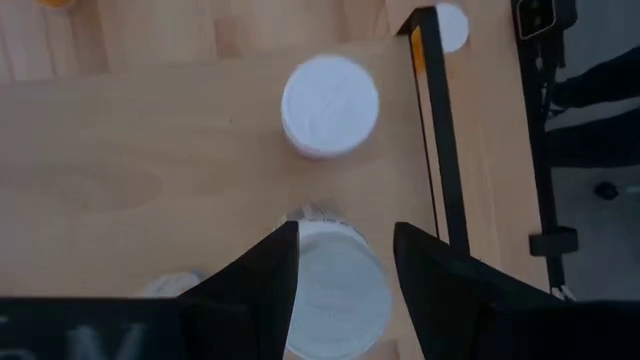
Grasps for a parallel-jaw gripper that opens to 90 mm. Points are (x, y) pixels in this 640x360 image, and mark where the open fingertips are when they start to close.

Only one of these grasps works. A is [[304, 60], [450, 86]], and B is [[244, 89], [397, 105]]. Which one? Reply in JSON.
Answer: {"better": "B", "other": "slips"}

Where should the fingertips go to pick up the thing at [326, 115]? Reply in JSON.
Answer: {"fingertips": [[267, 86], [373, 153]]}

